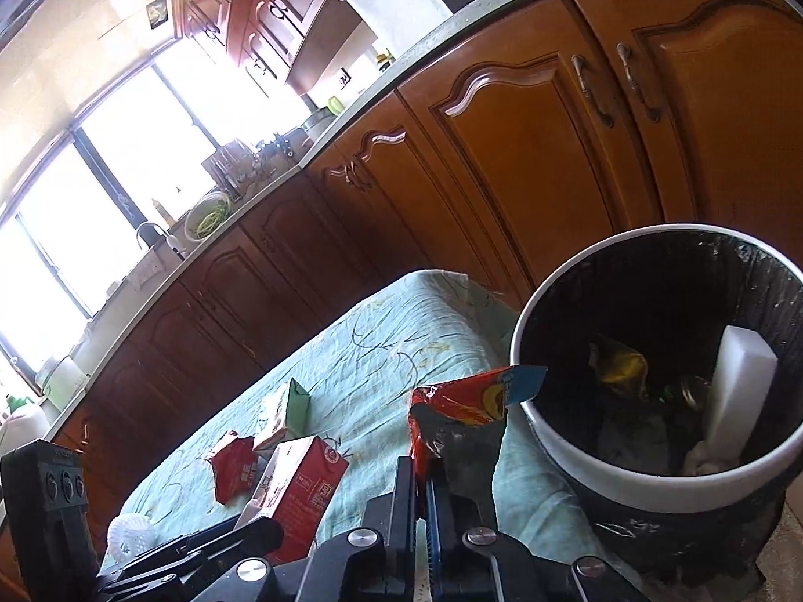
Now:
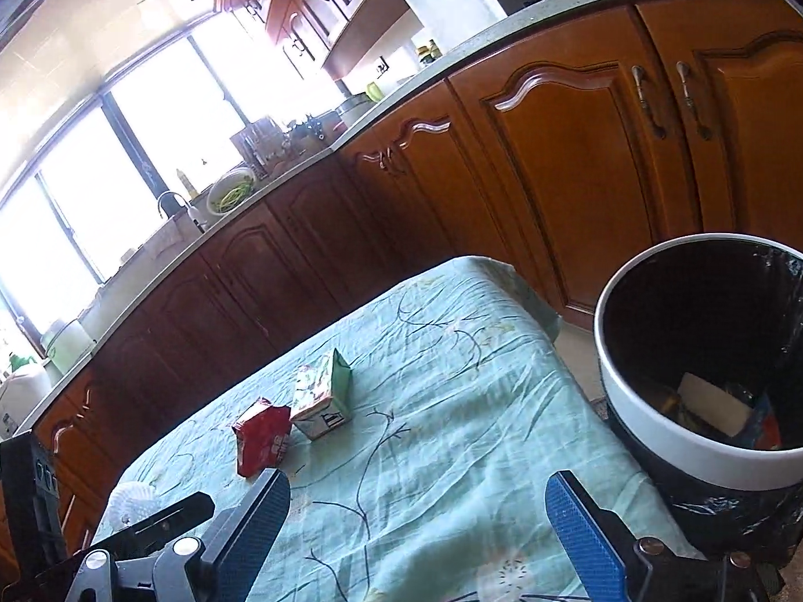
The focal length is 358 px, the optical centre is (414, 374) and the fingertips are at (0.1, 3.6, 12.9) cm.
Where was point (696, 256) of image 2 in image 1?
[634, 252]
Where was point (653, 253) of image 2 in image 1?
[586, 255]
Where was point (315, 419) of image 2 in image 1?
[275, 448]
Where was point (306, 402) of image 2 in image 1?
[266, 433]
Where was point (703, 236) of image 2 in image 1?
[646, 230]
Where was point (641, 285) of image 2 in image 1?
[575, 291]
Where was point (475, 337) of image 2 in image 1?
[414, 359]
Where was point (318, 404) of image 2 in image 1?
[275, 434]
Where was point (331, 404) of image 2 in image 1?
[286, 434]
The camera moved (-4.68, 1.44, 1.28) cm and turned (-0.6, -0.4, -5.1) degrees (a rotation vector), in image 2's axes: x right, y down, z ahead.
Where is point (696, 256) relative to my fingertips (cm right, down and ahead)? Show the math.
Same point in image 1: (634, 252)
Lens distortion: too large to triangulate
Depth ≈ 20.1 cm
Right of the camera ≈ 21.8 cm
Down from the camera ≈ -9.2 cm
Offset = (right, down, depth) − fingertips = (21.8, -9.2, 20.1) − (0.1, 3.6, 12.9) = (21.7, -12.8, 7.2) cm
Would closing now pinch that exact spot? no
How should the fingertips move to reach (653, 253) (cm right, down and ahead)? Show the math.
Same point in image 1: (586, 255)
Lens distortion: too large to triangulate
Depth ≈ 21.2 cm
Right of the camera ≈ 17.8 cm
Down from the camera ≈ -9.0 cm
Offset = (right, down, depth) − fingertips = (17.8, -9.0, 21.2) − (0.1, 3.6, 12.9) = (17.7, -12.6, 8.3) cm
Would closing now pinch that exact spot? no
